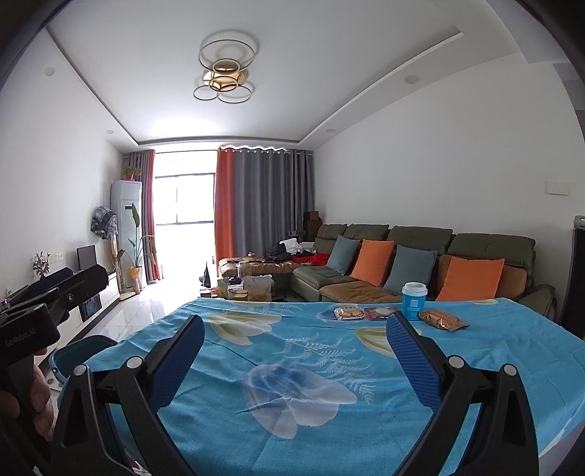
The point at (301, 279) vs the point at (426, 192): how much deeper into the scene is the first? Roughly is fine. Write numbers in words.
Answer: fifty-four centimetres
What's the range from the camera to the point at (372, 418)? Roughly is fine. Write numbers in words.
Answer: nineteen centimetres
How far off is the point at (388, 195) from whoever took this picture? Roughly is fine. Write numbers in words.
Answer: two hundred forty-three centimetres
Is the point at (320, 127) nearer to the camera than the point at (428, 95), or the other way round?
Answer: the point at (428, 95)
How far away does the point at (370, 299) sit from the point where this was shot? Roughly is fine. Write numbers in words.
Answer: one hundred forty-nine centimetres
